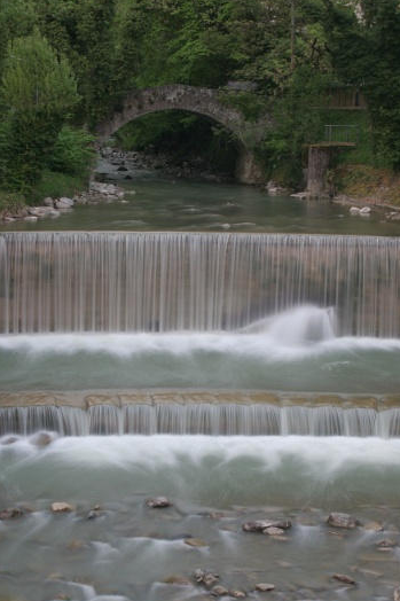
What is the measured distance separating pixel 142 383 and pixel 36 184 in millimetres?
12106

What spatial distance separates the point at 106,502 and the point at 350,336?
8185mm

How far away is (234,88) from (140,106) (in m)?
3.62

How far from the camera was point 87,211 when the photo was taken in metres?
25.0

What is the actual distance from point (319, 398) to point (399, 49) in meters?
17.3

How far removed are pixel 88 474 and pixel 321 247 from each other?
8.36m

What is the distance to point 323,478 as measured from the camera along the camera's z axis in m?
12.0

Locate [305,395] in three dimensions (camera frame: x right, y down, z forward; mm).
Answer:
(1611, 1444, 13750)

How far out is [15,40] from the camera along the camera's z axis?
25.5 meters

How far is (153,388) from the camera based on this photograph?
14.0 metres

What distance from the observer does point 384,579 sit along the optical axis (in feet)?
31.0

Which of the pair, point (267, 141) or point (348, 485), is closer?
point (348, 485)

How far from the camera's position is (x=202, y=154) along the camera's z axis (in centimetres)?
4156

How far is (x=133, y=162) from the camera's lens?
4637cm

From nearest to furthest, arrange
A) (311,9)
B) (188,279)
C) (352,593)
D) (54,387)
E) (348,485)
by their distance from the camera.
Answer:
(352,593) → (348,485) → (54,387) → (188,279) → (311,9)

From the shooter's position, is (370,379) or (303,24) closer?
(370,379)

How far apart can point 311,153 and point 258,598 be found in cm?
2367

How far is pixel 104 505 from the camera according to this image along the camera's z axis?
36.5 ft

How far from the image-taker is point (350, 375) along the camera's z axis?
15.5 metres

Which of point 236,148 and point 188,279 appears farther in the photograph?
point 236,148

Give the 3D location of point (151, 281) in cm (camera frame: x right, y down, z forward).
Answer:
(-97, -38, 1830)

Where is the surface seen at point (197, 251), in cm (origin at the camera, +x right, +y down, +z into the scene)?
(-5, -99, 1855)

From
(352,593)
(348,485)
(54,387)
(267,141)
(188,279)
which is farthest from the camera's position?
(267,141)
